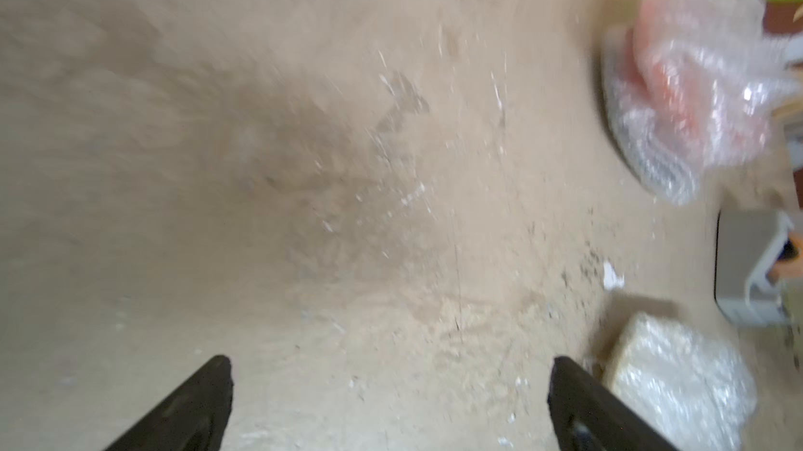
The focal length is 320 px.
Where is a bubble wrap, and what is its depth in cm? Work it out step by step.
Position in the image: (698, 78)
Edge pixels: (641, 1), (748, 160)
Span in pixels = √((748 - 641)² + (160 - 1)²) = 192 px
True span ≈ 14.7 cm
Distance = focal length × true span / span in pixels = 320 × 14.7 / 192 = 24.5 cm
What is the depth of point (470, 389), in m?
0.190
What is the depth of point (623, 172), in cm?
30.3
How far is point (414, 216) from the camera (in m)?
0.193
